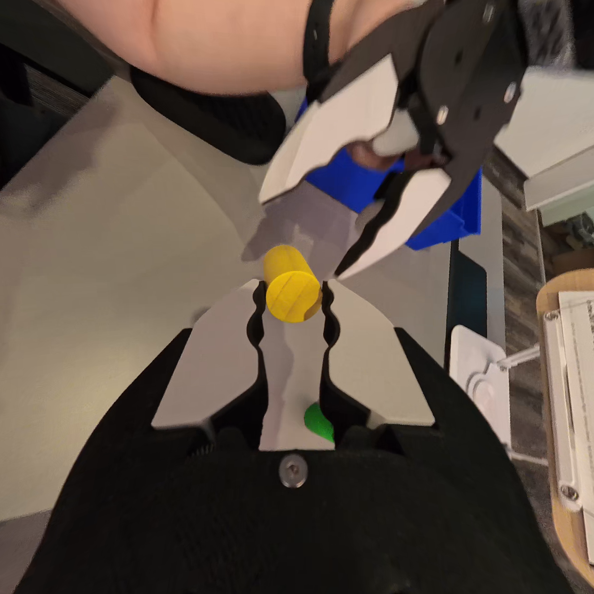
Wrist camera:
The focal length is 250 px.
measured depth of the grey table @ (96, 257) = 9.3 inches
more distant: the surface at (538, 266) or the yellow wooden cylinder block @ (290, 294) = the surface at (538, 266)
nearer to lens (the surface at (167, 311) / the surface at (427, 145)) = the surface at (427, 145)
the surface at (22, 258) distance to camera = 8.4 inches
